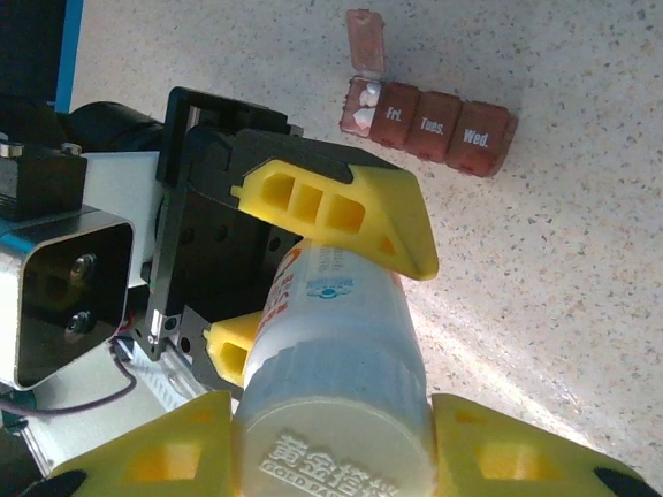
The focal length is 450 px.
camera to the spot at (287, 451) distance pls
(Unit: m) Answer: ~0.076 m.
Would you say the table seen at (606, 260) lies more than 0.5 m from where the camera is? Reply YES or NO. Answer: NO.
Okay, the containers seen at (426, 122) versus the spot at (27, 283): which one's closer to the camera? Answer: The spot at (27, 283).
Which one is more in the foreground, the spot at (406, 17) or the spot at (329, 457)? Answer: The spot at (329, 457).
